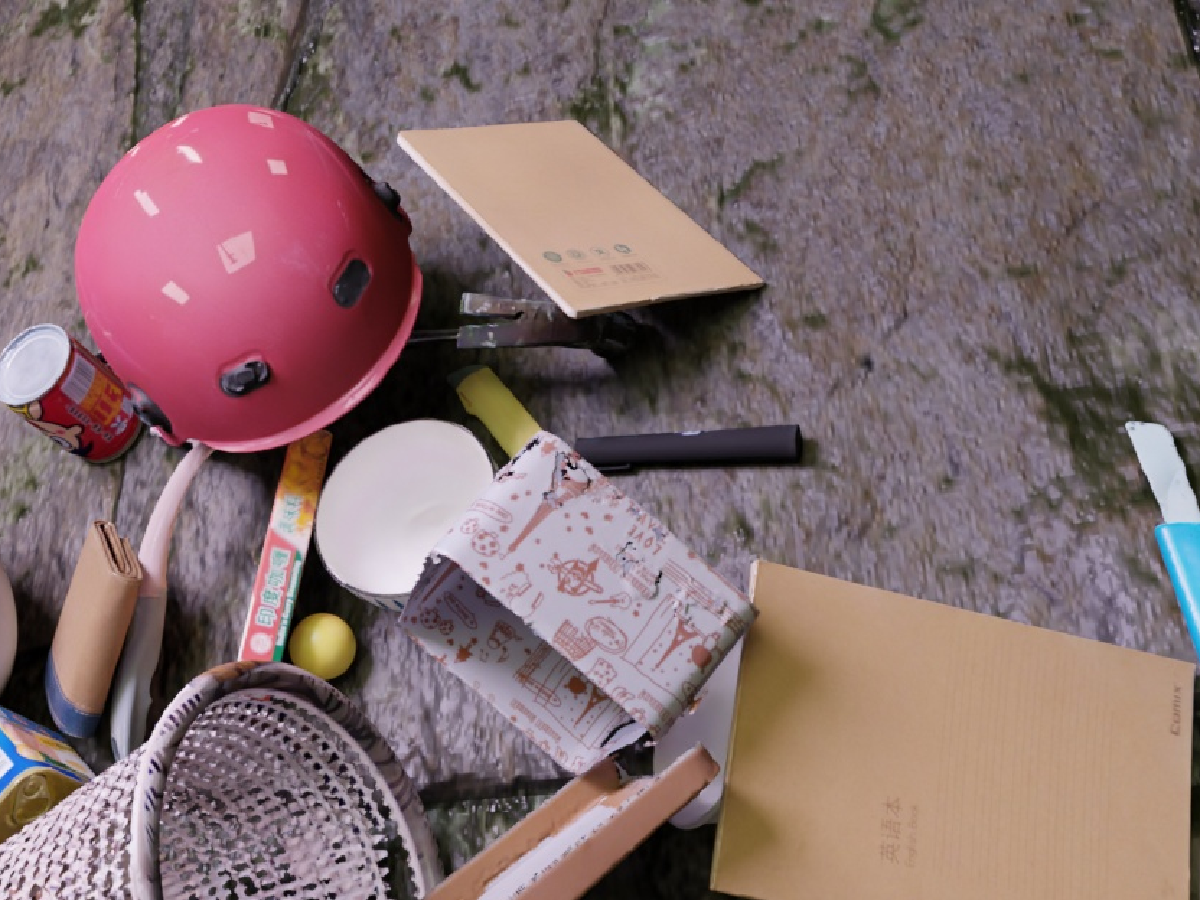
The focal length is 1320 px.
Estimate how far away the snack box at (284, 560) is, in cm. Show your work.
Edges: (310, 434), (259, 661)
Actual size ≈ 14.3 cm
Size in pixels = √((310 − 259)² + (661 − 434)²) = 233 px
Distance = focal length × actual size / size in pixels = 1320 × 14.3 / 233 = 81.0 cm
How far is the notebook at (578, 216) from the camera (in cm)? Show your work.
Edges: (397, 138), (762, 285)
Actual size ≈ 24.6 cm
Size in pixels = √((762 − 397)² + (285 − 138)²) = 393 px
Distance = focal length × actual size / size in pixels = 1320 × 24.6 / 393 = 82.6 cm
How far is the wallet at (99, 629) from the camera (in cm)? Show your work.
Edges: (119, 534), (59, 731)
Actual size ≈ 13.1 cm
Size in pixels = √((119 − 59)² + (731 − 534)²) = 206 px
Distance = focal length × actual size / size in pixels = 1320 × 13.1 / 206 = 83.9 cm
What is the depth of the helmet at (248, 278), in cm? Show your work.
Edges: (75, 278), (422, 278)
Actual size ≈ 20.7 cm
Size in pixels = 422 − 75 = 347 px
Distance = focal length × actual size / size in pixels = 1320 × 20.7 / 347 = 78.7 cm
